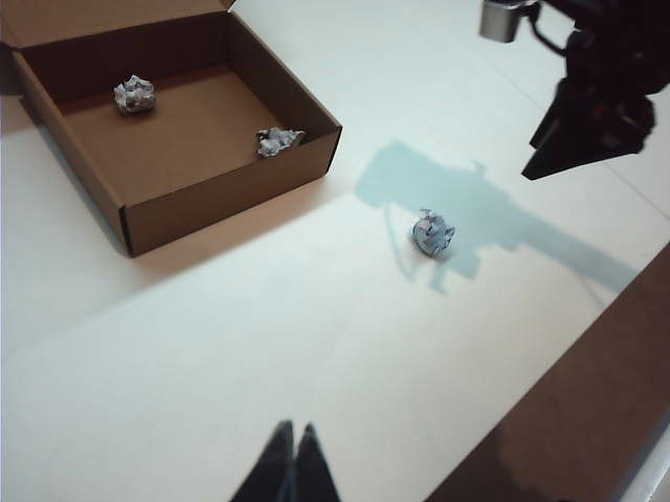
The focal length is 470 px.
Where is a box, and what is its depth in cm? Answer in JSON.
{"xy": [173, 126], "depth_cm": 47.0}
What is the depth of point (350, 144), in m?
0.52
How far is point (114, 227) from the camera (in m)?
0.38
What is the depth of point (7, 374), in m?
0.32
